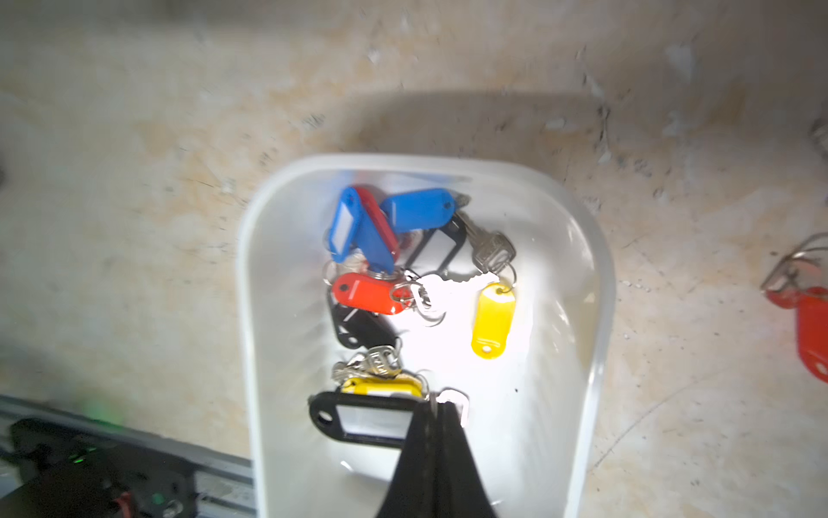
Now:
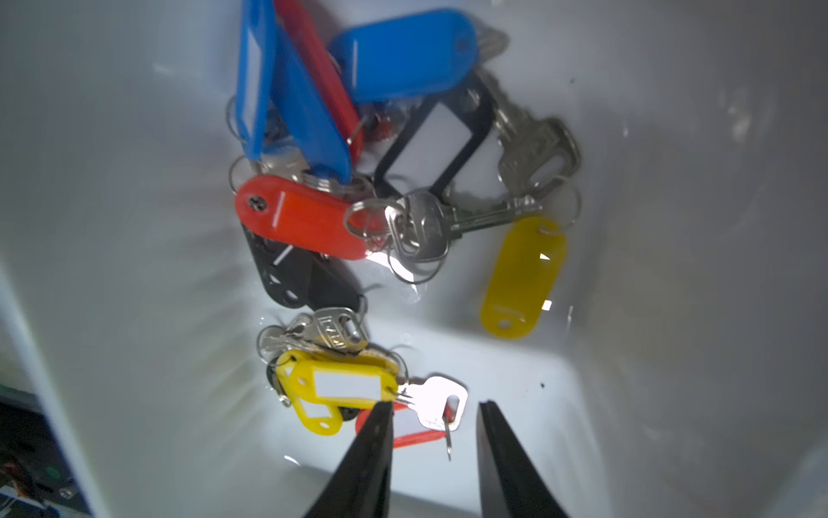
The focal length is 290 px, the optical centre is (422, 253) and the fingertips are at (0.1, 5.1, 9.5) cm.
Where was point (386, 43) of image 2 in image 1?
[409, 203]
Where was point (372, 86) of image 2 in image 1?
[403, 225]
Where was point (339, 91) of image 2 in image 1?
[387, 228]
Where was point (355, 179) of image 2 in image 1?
[396, 271]
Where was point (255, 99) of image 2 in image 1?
[344, 235]
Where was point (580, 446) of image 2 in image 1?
[540, 428]
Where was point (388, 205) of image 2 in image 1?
[413, 283]
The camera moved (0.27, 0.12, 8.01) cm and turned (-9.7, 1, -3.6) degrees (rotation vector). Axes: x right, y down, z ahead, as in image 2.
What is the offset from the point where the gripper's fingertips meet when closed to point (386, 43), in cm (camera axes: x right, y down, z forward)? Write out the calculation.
In image 1: (409, 203)
Lens distortion: small, but non-square pixels can throw off triangulation
Depth ≈ 8.3 cm
Right of the camera ≈ -1.1 cm
Down from the camera ≈ -5.6 cm
From the fingertips = (right, down, depth) − fingertips = (-1.1, -5.6, 8.3) − (0.1, 5.1, 9.5) = (-1.2, -10.7, -1.2) cm
Between the fingers? no
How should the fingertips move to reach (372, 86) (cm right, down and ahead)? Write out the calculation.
In image 1: (403, 225)
Lens distortion: small, but non-square pixels can throw off triangulation
Depth ≈ 8.6 cm
Right of the camera ≈ -1.5 cm
Down from the camera ≈ -4.6 cm
From the fingertips = (right, down, depth) − fingertips = (-1.5, -4.6, 8.6) − (0.1, 5.1, 9.5) = (-1.6, -9.7, -0.9) cm
Between the fingers? no
